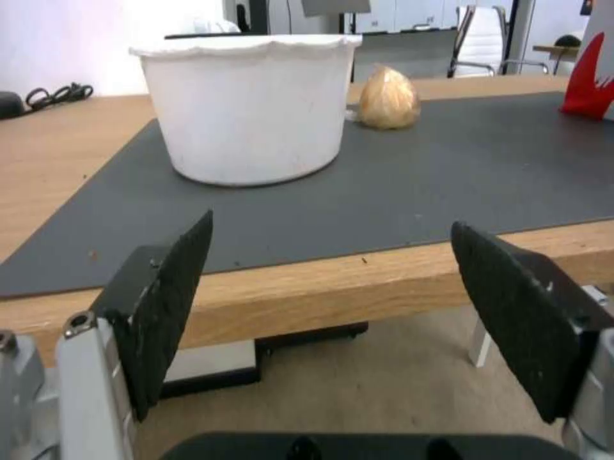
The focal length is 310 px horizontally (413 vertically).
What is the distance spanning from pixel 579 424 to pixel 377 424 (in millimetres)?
1029

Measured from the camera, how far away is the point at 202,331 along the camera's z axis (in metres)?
0.18

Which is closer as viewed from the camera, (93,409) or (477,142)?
(93,409)

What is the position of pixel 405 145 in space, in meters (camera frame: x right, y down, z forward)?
(0.121, -0.078, 0.378)

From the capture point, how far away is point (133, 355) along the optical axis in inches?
3.10

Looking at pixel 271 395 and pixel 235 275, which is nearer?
pixel 235 275

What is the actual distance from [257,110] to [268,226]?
77 mm

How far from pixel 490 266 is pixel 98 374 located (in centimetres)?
11.3

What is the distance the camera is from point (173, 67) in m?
0.25

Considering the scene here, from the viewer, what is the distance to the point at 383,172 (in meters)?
0.32

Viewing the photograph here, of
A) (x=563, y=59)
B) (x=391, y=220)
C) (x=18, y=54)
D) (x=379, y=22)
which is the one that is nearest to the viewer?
(x=391, y=220)

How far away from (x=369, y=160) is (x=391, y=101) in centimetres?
11.2

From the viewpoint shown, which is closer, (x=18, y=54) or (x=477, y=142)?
(x=477, y=142)

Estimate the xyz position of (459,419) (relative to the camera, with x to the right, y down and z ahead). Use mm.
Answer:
(498, 462, 1002)

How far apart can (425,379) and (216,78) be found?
3.651ft

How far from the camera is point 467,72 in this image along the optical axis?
2.21m

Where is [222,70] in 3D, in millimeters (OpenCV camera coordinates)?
(-65, -94, 242)

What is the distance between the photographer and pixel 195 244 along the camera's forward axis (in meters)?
0.11

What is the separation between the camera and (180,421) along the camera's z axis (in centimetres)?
101.1

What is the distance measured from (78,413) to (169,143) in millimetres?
270

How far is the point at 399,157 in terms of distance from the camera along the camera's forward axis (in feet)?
1.14

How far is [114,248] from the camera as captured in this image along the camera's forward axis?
0.22m

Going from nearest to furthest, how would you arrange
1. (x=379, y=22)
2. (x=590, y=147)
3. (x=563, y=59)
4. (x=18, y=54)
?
(x=590, y=147), (x=18, y=54), (x=563, y=59), (x=379, y=22)
